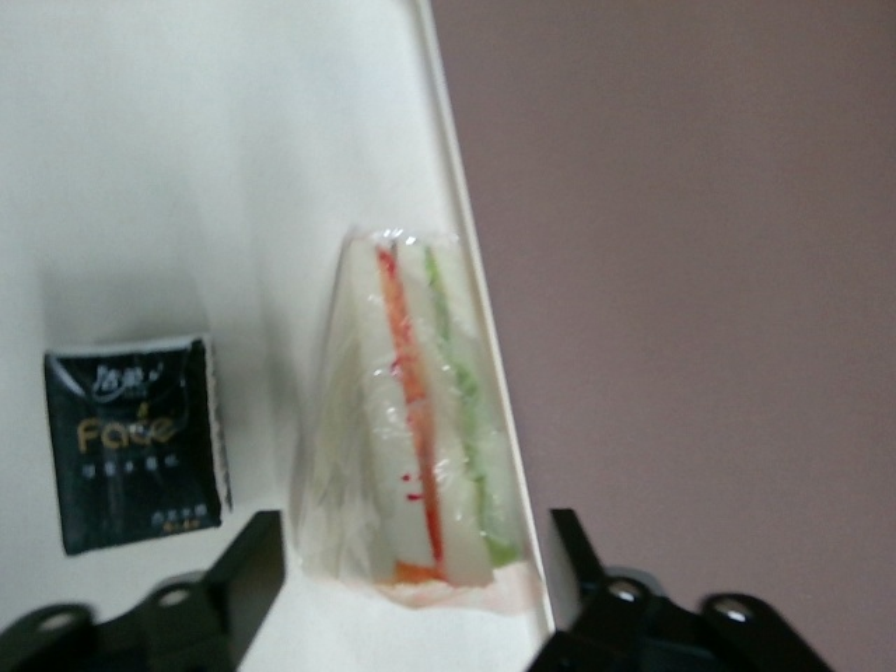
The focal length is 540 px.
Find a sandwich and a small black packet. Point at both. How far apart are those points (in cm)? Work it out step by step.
Sandwich: pixel (413, 448), depth ~ 20.5 cm
Small black packet: pixel (133, 441), depth ~ 19.2 cm
Difference across the image ~ 10.0 cm
Depth difference = 20.5 - 19.2 = 1.3 cm
Straight-line distance = sqrt(difference across the image**2 + depth difference**2) = sqrt(10.0**2 + 1.3**2) = 10.1 cm
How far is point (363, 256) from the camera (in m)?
0.24
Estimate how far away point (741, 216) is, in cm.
28.8
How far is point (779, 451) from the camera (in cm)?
28.9
